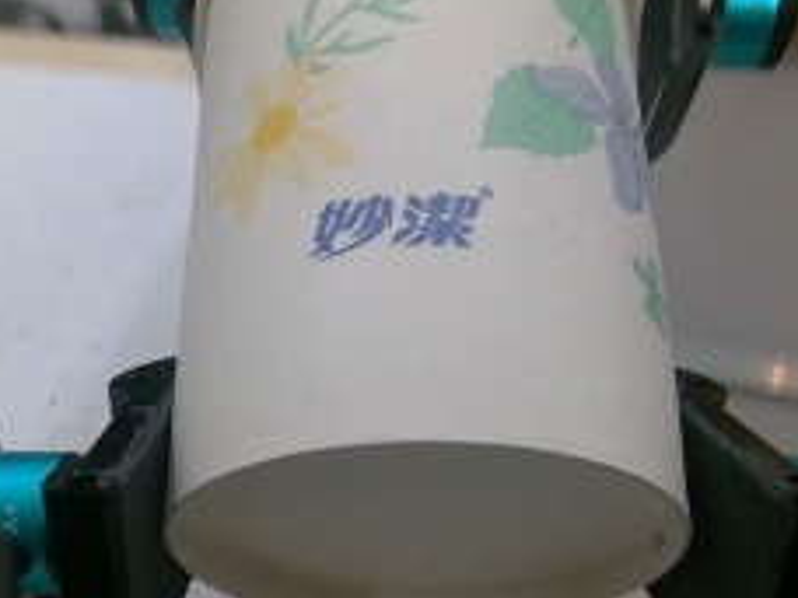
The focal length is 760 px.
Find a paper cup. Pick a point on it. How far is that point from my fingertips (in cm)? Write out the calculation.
Where the fingertips would meet: pixel (404, 456), depth ≈ 11.4 cm
Paper cup: pixel (428, 480), depth ≈ 7.2 cm
Ahead = object depth - fingertip depth = 7.2 - 11.4 = -4.2 cm
Right of the fingertips ≈ -0.1 cm
Down from the fingertips ≈ 0.0 cm
Distance = √(ahead² + right² + down²) = √((-4.2)² + (-0.1)² + 0.0²) = 4.2 cm
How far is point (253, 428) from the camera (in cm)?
7.2
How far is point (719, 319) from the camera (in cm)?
145.2
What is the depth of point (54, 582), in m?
0.083
